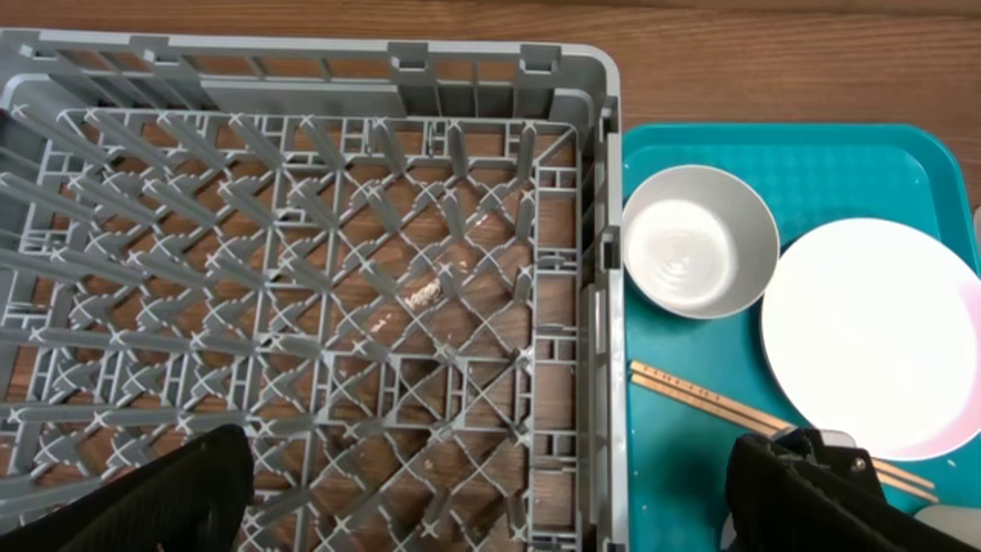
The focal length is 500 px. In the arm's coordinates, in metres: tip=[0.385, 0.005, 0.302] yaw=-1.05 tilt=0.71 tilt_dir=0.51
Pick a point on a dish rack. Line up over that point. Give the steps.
Dish rack: pixel (307, 307)
Going straight down, the gripper lands at: (488, 419)
Gap right in the picture ≈ -0.145 m
Gap up in the picture ≈ 0.084 m
Picture right, in the arm's axes = (cos(yaw), sin(yaw)) = (cos(-1.05), sin(-1.05)) = (0.498, -0.867)
Picture up, in the arm's axes = (-sin(yaw), cos(yaw)) = (0.867, 0.498)
Move = gap right · picture right + gap up · picture up = -0.145 · (0.498, -0.867) + 0.084 · (0.867, 0.498) = (0.001, 0.168) m
Goal = tip + move = (0.385, 0.005) + (0.001, 0.168) = (0.386, 0.173) m
Length of the move = √(0.001² + 0.168²) = 0.168 m
Lined up already (within 0.02 m)? 0.168 ≥ 0.02, so no
